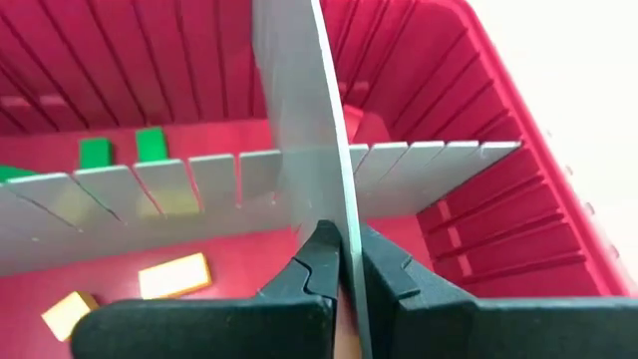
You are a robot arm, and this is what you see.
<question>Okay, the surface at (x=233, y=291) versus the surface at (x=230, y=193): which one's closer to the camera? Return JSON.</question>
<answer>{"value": "surface at (x=230, y=193)"}</answer>
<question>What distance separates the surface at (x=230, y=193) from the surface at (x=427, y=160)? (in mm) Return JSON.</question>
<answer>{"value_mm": 161}</answer>
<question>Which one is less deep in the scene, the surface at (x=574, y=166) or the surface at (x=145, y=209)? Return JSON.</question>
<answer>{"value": "surface at (x=145, y=209)"}</answer>
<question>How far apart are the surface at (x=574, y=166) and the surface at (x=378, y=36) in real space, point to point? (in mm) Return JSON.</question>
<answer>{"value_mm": 362}</answer>
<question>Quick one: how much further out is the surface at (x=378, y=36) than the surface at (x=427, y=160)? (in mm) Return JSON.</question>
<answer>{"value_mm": 97}</answer>
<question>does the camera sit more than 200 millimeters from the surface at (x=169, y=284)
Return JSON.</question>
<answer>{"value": true}</answer>
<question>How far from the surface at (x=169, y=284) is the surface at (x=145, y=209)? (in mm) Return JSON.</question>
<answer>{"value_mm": 96}</answer>
